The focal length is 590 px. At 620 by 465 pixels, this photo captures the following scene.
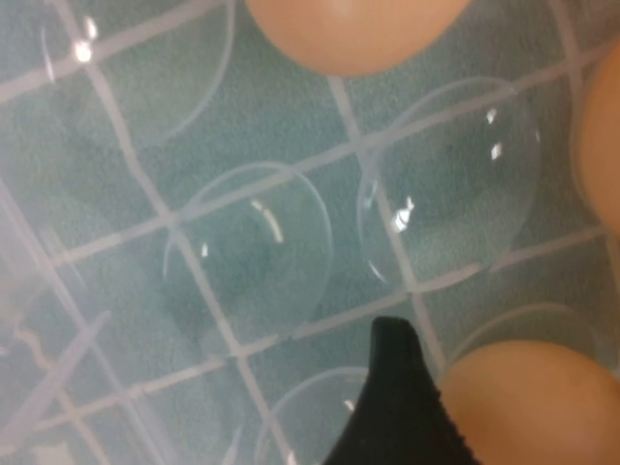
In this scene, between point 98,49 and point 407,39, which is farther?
point 98,49

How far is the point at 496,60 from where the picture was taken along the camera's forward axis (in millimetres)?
126

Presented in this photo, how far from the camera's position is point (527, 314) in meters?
0.142

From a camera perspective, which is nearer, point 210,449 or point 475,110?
point 475,110

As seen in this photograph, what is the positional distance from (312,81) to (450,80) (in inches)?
1.17

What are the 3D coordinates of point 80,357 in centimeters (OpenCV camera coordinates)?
(-5.8, 3.0, 15.0)

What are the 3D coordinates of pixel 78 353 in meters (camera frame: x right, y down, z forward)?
(-0.059, 0.029, 0.149)

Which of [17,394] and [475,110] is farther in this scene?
[17,394]

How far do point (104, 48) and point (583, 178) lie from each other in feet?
0.338

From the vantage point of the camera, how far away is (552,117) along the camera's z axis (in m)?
0.128

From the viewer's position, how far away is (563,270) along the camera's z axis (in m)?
0.138

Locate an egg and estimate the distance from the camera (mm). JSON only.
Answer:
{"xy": [528, 401], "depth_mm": 111}

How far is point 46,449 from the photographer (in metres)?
0.158

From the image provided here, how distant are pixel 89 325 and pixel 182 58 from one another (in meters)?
0.069

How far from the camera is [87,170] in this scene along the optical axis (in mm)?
136

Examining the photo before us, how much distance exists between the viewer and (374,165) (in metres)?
0.133

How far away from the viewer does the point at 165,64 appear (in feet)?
0.423

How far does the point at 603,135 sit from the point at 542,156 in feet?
0.082
